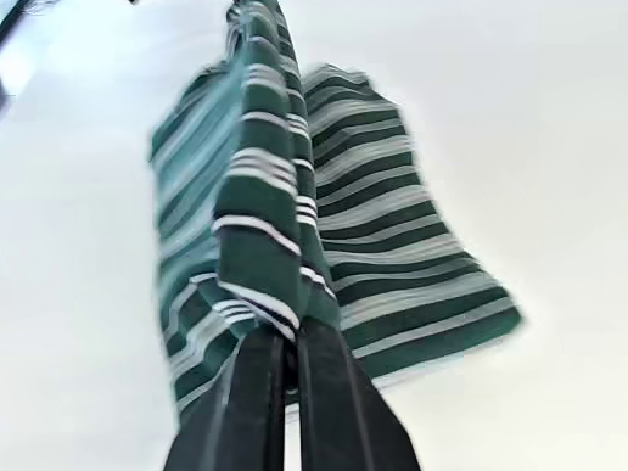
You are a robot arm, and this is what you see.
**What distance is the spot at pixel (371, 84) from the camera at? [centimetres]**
roughly 29.5 centimetres

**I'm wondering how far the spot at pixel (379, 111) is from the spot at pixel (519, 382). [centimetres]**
roughly 18.9 centimetres

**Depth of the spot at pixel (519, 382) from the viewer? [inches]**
roughly 6.3 inches

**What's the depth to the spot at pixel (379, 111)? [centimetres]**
roughly 26.7 centimetres

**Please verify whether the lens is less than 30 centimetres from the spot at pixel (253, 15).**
yes

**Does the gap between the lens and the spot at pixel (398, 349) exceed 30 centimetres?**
no

